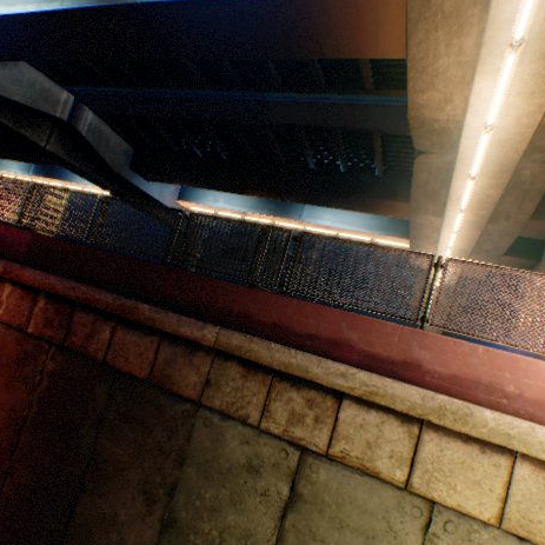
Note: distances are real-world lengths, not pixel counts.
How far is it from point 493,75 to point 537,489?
7.25 m

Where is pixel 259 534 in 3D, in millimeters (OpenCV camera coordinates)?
(-214, 4267, 5853)

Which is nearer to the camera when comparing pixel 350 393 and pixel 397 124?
pixel 350 393

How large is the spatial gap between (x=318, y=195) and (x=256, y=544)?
1696cm

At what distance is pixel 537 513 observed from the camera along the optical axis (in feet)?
15.6

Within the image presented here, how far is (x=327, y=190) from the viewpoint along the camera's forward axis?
1966 centimetres

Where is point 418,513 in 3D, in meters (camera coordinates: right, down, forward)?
(2.09, 3.47, 5.22)

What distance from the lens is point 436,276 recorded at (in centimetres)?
627

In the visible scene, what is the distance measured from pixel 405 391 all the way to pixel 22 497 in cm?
807

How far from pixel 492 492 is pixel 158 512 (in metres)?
5.44

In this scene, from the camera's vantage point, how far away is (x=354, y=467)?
5.63 metres

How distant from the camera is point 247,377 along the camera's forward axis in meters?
6.50

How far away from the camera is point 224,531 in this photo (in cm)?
605

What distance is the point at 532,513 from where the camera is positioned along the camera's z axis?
15.7ft

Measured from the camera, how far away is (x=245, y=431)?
632 cm

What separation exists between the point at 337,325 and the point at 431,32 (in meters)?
6.20

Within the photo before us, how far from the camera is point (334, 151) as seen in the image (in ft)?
61.7

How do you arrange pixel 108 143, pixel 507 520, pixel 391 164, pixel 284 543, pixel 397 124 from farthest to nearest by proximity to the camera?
pixel 108 143, pixel 391 164, pixel 397 124, pixel 284 543, pixel 507 520

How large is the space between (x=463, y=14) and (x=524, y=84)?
5.85 ft

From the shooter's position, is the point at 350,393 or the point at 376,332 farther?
the point at 376,332

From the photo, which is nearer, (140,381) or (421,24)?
(140,381)

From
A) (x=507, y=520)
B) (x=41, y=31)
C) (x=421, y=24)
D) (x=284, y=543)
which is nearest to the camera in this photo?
(x=507, y=520)

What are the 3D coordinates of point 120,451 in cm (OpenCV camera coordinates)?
(-295, 349, 706)
